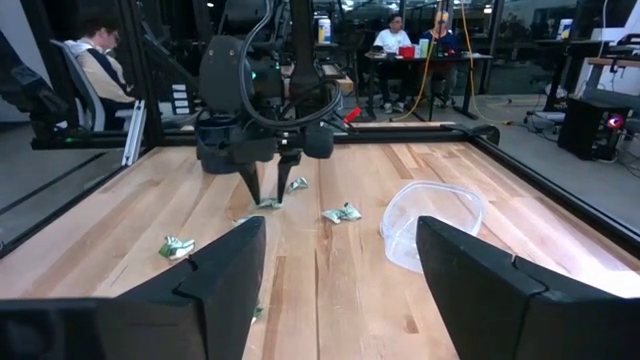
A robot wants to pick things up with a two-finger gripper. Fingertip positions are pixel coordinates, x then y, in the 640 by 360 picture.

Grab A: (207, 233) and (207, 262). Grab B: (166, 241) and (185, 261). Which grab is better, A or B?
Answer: B

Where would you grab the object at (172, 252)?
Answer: [[172, 268], [179, 237]]

